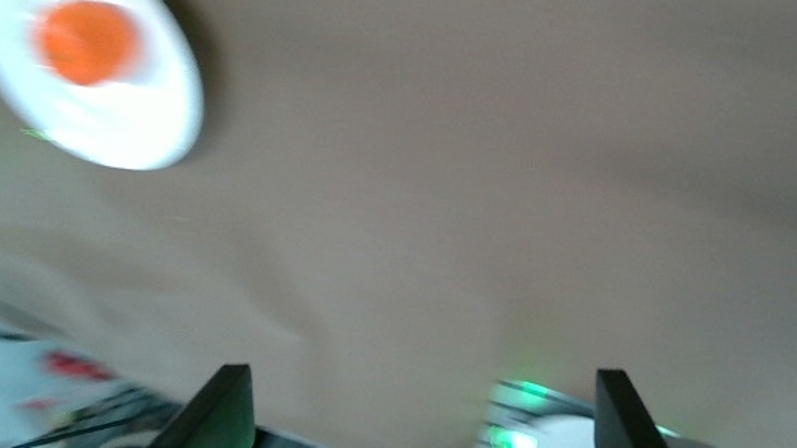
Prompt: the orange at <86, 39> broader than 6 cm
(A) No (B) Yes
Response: (B)

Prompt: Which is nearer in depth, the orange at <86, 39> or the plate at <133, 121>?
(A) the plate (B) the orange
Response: (B)

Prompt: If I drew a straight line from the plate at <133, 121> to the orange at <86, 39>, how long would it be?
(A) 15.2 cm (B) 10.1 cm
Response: (B)

